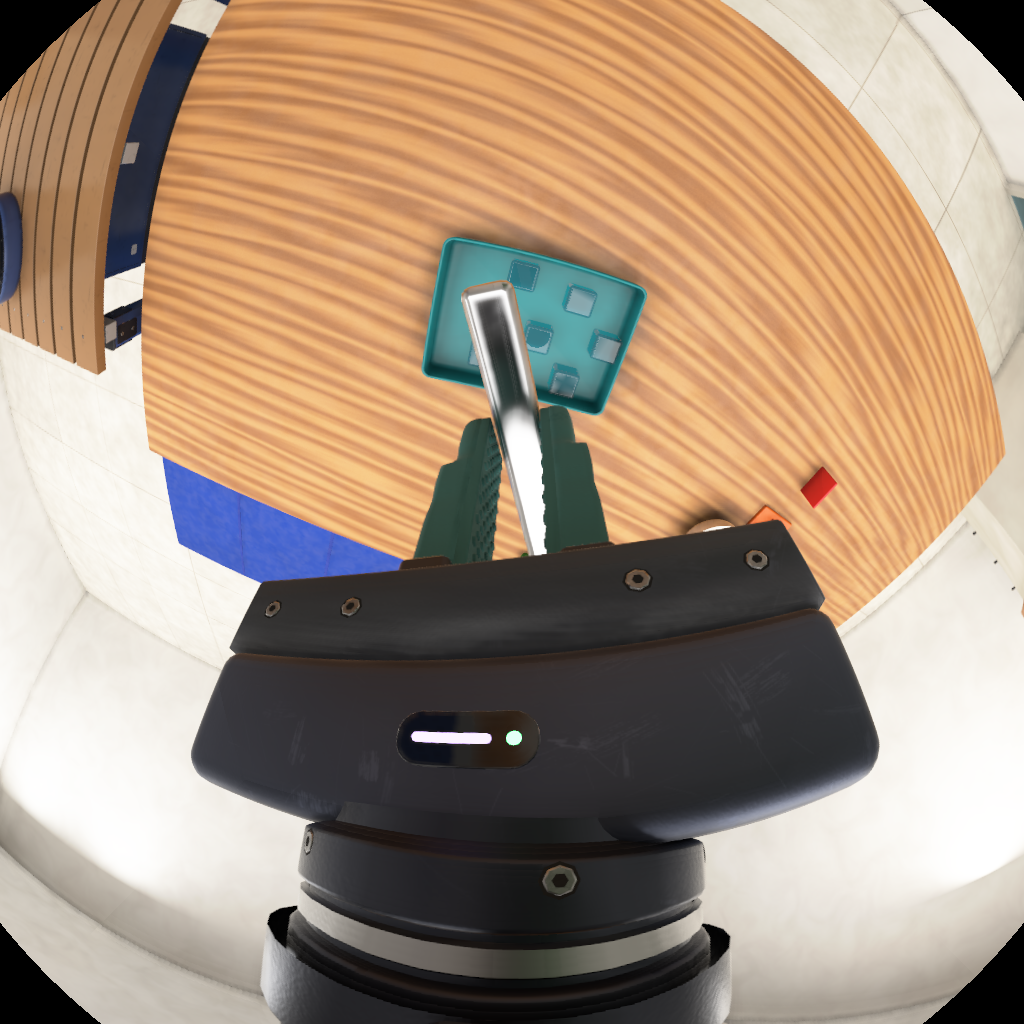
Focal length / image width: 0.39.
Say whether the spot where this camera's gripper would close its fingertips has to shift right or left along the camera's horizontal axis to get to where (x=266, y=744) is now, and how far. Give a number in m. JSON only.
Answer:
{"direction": "left", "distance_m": 0.042}

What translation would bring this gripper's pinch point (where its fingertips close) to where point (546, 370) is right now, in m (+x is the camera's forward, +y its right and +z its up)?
(0.268, 0.035, 0.127)

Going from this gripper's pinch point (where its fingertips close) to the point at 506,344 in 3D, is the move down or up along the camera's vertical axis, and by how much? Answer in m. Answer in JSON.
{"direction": "up", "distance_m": 0.026}

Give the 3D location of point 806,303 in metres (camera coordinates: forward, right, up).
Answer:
(0.331, 0.348, 0.247)

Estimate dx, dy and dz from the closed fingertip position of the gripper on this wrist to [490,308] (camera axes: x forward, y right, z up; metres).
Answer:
(-0.033, -0.010, 0.036)

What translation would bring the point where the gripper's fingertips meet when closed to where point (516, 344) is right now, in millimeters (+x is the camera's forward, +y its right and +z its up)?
(-25, -2, 26)

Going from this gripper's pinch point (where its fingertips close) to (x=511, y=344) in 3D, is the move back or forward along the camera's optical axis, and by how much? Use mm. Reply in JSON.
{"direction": "back", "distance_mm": 25}

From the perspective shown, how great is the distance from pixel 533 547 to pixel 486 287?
0.381ft

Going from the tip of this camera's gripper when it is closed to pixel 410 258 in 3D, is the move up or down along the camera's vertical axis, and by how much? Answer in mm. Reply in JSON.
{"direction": "up", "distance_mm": 231}

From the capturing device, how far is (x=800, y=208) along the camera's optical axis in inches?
10.19

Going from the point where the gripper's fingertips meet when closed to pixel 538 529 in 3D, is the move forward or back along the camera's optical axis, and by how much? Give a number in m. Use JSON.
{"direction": "forward", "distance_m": 0.028}

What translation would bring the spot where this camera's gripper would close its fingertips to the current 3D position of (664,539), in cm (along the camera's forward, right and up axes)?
(-8.5, 2.3, -3.4)

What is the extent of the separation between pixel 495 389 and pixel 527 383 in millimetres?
11

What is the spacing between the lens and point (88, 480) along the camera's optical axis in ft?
4.937

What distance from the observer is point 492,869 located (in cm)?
2.6

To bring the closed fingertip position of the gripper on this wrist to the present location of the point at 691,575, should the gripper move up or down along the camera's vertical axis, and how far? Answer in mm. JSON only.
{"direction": "down", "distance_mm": 40}

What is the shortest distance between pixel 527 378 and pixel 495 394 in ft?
0.042

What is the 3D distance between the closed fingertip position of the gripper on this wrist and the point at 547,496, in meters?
0.055

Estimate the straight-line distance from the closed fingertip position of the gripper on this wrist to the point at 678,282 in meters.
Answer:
0.334

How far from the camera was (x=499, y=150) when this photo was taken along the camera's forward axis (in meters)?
0.265
